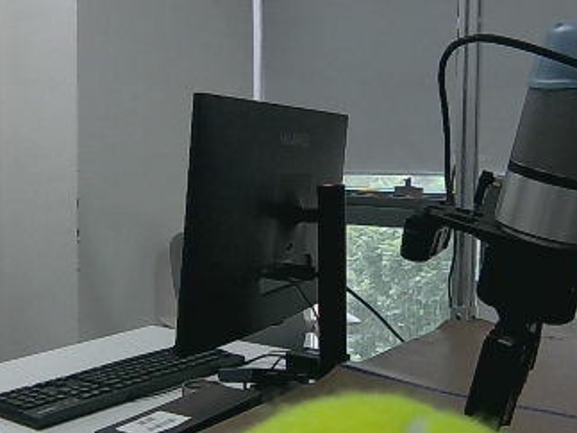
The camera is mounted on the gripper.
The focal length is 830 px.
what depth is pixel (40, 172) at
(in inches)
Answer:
I'd say 94.9 inches.
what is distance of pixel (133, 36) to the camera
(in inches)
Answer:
Maybe 98.3 inches.
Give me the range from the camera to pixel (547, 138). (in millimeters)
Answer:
561 millimeters or so.
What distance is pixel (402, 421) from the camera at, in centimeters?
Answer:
Its depth is about 9.7 centimeters.
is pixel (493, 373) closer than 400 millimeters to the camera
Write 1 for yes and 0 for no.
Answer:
0
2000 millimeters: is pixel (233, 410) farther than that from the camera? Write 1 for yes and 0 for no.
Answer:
0
